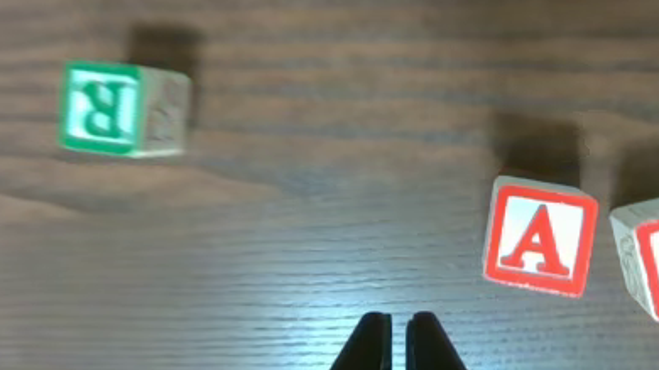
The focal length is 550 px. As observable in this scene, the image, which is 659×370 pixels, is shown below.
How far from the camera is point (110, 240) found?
0.231 m

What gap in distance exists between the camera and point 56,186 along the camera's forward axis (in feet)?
0.771

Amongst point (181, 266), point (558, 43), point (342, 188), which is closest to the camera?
point (558, 43)

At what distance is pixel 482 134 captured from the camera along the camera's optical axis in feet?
0.619

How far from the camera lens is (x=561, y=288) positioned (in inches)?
6.25

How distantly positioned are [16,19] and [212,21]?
0.278 feet

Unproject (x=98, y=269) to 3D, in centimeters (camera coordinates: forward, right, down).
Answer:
(23.4, -9.1, 3.3)

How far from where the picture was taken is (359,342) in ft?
0.267

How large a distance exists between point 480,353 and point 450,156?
2.84 inches

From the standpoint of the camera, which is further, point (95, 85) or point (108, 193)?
point (108, 193)

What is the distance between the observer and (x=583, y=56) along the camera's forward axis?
17.7 cm

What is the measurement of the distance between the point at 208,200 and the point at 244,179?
0.017m

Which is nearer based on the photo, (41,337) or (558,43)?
(558,43)

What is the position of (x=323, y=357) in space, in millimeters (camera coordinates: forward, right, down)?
(213, -1, 64)

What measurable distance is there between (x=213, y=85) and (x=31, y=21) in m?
0.083

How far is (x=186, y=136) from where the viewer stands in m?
0.218

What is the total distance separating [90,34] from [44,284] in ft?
0.339

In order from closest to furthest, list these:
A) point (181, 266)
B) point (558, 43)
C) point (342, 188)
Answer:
1. point (558, 43)
2. point (342, 188)
3. point (181, 266)

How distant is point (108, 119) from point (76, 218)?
0.062 metres

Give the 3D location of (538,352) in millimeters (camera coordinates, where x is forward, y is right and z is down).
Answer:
(192, 74, 59)

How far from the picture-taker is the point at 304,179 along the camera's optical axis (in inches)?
8.17

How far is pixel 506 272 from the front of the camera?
0.533 feet

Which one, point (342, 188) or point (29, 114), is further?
point (29, 114)
